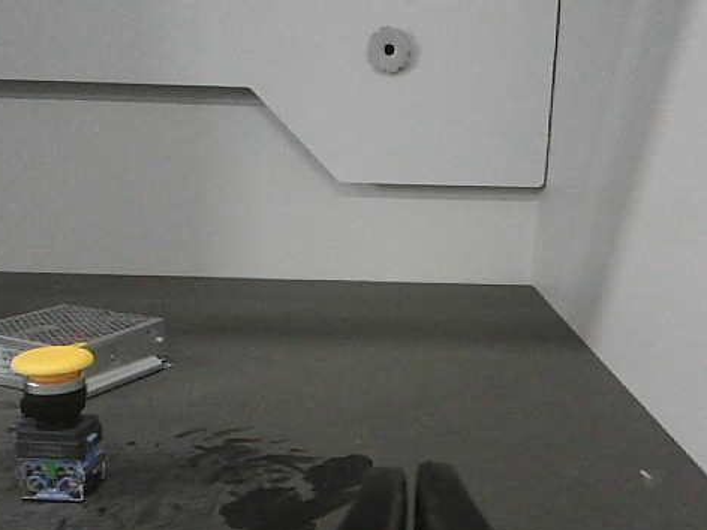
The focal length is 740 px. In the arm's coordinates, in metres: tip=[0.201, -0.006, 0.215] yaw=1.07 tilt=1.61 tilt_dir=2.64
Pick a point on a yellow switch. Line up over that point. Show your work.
Yellow switch: pixel (56, 424)
Going straight down, the gripper lands: below the picture
Gap right in the picture ≈ -0.172 m
Gap up in the picture ≈ 0.247 m
Picture right, in the arm's axes = (cos(yaw), sin(yaw)) = (cos(1.07), sin(1.07)) = (0.480, 0.877)
Picture up, in the arm's axes = (-sin(yaw), cos(yaw)) = (-0.877, 0.480)
Move = gap right × picture right + gap up × picture up = -0.172 × (0.480, 0.877) + 0.247 × (-0.877, 0.480) = (-0.299, -0.032) m
Target = tip + move = (0.201, -0.006) + (-0.299, -0.032) = (-0.098, -0.038) m
Length of the move = √((-0.299)² + (-0.032)²) = 0.301 m
Lined up before moving (within 0.02 m)? 0.301 ≥ 0.02, so no
